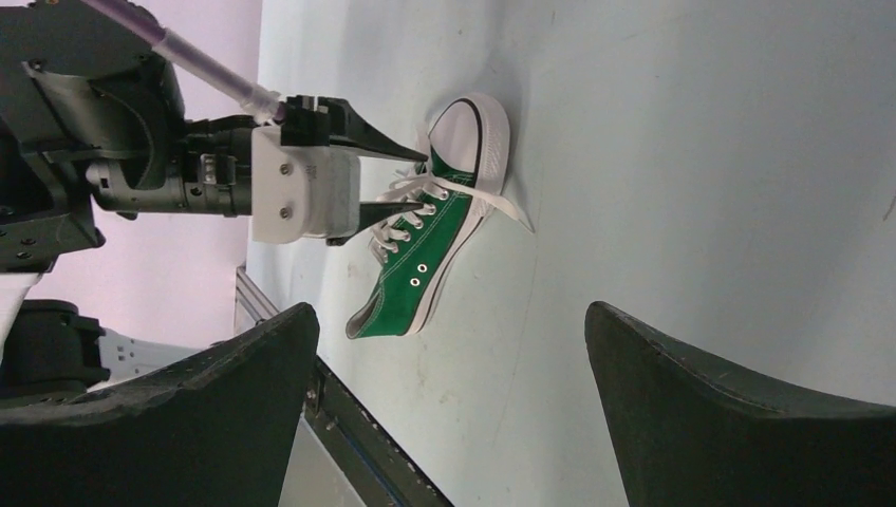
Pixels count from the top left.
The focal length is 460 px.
finger-to-sneaker gap (cm): 23.3
